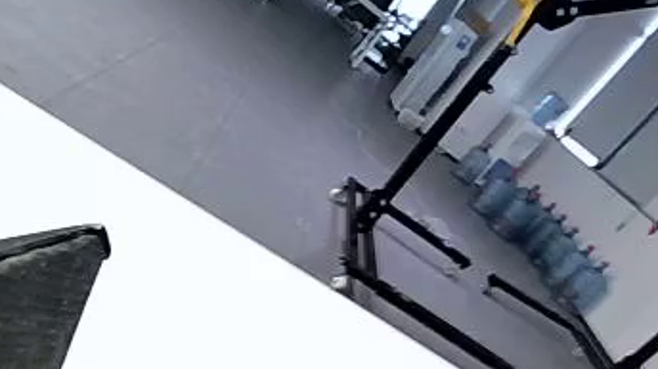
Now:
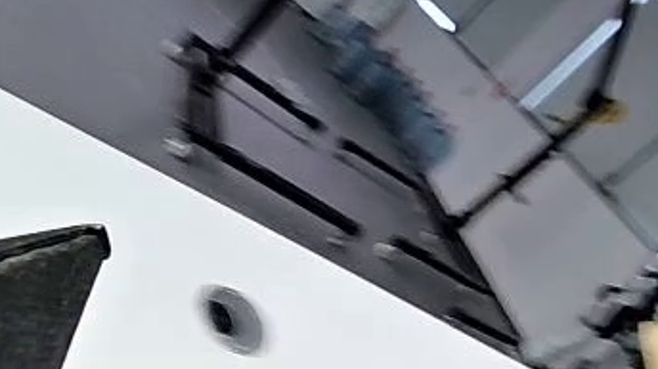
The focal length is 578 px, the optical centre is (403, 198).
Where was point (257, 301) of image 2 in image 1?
out of view
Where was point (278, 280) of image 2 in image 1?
out of view
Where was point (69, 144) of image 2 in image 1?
[290, 277]
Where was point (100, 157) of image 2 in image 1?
[311, 289]
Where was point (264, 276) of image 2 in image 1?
out of view
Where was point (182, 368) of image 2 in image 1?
out of view
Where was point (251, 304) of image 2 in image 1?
out of view
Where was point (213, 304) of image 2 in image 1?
out of view
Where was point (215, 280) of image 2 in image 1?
out of view
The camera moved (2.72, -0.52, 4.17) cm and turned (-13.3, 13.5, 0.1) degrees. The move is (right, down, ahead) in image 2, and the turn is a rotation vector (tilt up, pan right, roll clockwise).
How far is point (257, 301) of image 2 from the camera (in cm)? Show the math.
In image 1: out of view, so can't triangulate
Estimated depth ≈ 43.5 cm
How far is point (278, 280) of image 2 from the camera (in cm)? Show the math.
In image 1: out of view, so can't triangulate
Estimated depth ≈ 47.5 cm
